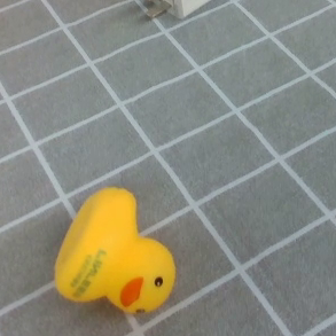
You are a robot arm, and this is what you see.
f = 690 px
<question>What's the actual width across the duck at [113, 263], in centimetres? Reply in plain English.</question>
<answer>To fit around the duck at [113, 263], the fingers should spread 4.5 cm.</answer>
